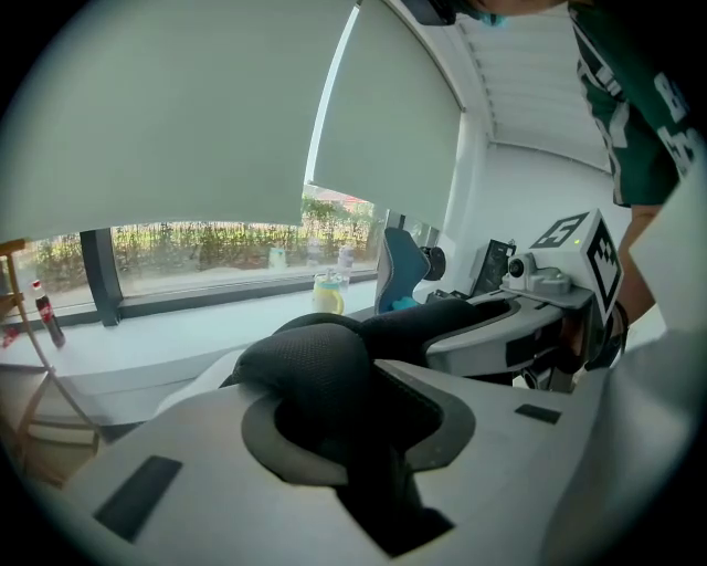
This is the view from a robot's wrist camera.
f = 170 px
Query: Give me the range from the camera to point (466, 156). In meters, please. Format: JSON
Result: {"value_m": 1.679}
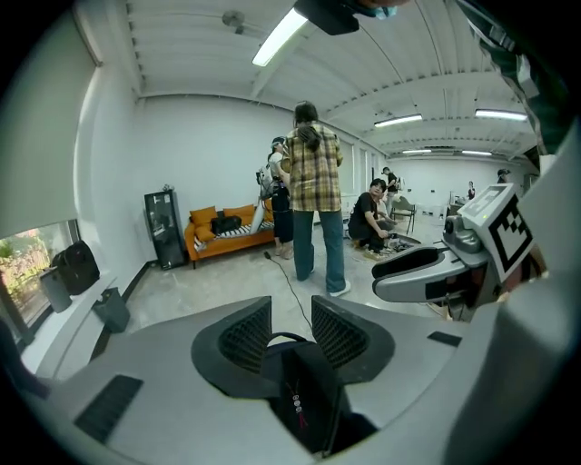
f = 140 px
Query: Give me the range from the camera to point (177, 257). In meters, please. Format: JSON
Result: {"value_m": 1.723}
